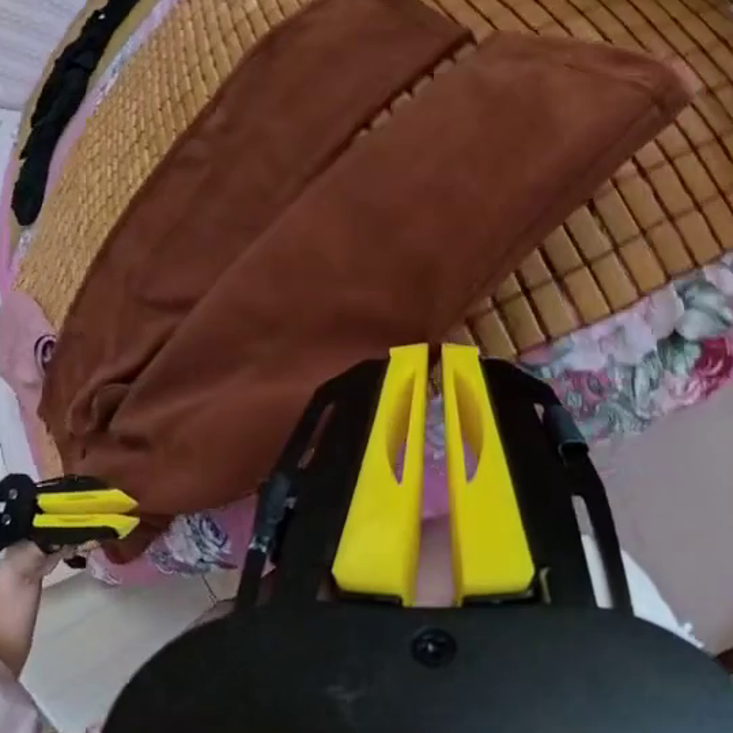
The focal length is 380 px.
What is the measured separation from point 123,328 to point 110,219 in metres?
0.205

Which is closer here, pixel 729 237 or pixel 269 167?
pixel 729 237

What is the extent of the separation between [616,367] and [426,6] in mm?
355

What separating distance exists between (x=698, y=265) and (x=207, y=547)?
59.3cm

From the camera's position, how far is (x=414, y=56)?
0.259 meters

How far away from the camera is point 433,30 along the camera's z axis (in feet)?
0.808

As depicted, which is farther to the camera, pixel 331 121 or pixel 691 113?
pixel 331 121

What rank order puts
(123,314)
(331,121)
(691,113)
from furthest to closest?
(123,314), (331,121), (691,113)

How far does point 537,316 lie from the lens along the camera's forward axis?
239mm

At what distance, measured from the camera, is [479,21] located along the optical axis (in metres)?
0.233

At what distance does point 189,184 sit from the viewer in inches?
15.85

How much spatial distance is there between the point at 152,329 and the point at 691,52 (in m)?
0.608

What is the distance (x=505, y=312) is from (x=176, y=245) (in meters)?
0.381

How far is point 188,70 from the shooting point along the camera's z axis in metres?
0.423

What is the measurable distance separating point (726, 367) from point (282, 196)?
399mm

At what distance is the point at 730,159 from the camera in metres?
0.158

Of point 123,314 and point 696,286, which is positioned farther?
point 123,314

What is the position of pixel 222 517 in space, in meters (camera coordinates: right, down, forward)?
(-0.176, 0.178, 0.425)

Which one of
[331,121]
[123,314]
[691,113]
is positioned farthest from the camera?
[123,314]

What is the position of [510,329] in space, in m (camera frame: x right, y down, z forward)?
(0.099, -0.025, 0.249)

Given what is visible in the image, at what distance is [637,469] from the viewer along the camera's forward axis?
0.638m

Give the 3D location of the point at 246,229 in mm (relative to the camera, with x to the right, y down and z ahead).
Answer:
(-122, -133, 358)

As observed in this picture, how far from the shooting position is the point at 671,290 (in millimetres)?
195
